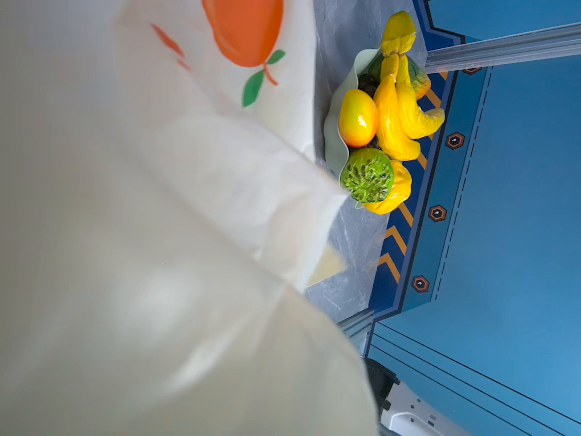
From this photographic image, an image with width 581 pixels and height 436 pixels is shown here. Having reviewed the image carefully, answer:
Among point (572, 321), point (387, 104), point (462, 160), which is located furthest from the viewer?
point (462, 160)

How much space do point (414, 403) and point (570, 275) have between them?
46.1cm

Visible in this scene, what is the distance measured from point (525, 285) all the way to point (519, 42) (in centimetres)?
53.6

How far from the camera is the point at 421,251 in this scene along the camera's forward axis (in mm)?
737

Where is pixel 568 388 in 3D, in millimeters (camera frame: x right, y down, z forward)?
(594, 342, 545)

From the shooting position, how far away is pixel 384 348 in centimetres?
76.7

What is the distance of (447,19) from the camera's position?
578mm

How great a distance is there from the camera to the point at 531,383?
1.895ft

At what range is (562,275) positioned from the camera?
1.854 ft

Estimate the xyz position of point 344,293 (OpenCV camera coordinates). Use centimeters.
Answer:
(12.1, 16.0, 56.4)

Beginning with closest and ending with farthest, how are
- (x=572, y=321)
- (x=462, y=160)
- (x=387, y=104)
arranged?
(x=387, y=104), (x=572, y=321), (x=462, y=160)

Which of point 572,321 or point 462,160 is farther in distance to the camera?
point 462,160

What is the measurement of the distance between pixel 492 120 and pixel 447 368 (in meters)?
0.64

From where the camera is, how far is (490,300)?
0.64 metres

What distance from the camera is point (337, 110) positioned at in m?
0.34

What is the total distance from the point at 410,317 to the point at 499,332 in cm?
19.9

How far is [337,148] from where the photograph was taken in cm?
33.4

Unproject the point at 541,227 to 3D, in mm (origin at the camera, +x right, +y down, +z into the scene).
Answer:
(589, 21, 591)

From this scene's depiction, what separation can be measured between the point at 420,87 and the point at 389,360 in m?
0.71

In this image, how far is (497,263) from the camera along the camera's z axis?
63.4 cm

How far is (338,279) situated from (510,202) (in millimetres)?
487

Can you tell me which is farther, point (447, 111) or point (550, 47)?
point (447, 111)

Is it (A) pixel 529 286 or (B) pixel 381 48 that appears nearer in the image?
(B) pixel 381 48
